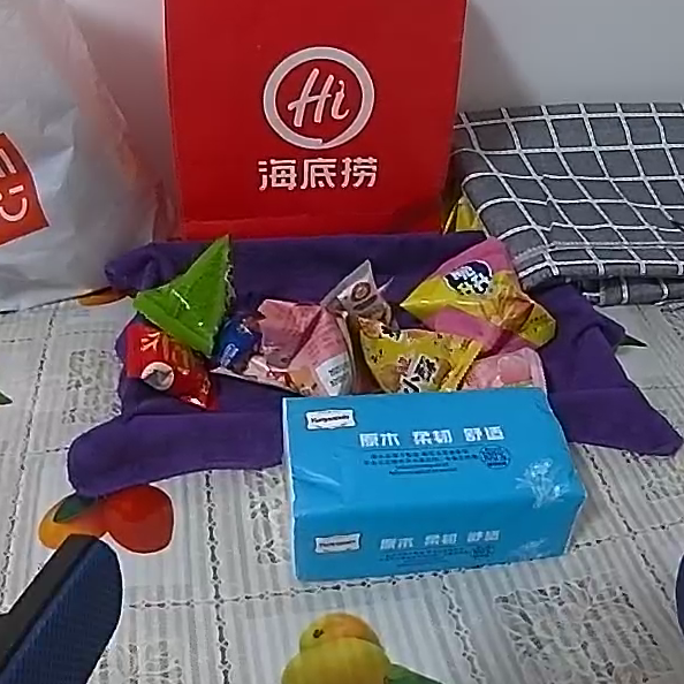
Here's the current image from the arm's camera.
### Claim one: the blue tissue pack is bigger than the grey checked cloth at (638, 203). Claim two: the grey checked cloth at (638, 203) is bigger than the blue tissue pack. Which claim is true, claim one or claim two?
claim two

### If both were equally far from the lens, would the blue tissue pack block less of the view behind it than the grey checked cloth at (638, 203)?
yes

